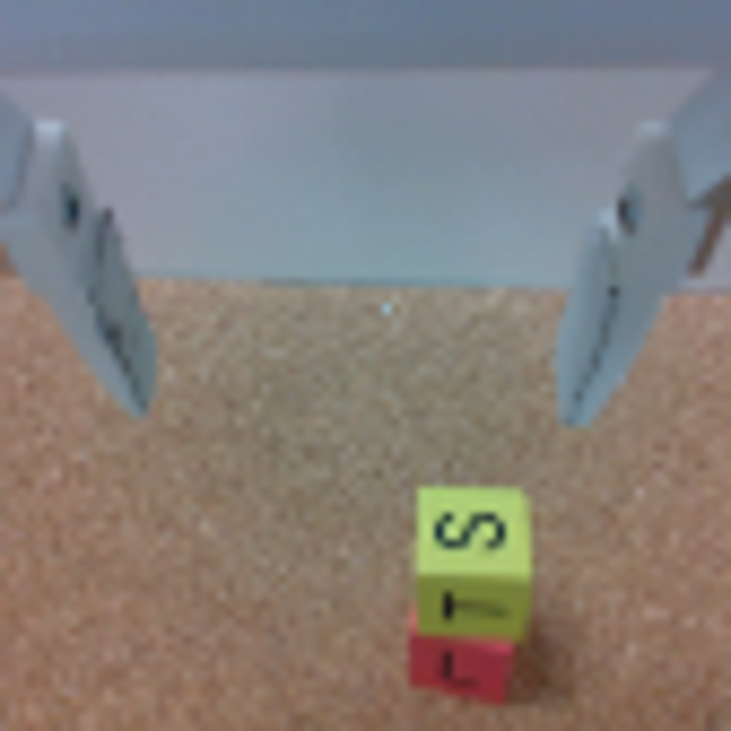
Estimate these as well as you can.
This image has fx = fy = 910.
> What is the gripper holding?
Nothing; it's open and empty.
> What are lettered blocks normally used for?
They are normally used as toys for stacking and learning letters.
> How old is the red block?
The photo can't show how old the red block is.
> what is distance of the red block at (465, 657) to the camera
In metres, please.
0.300 meters
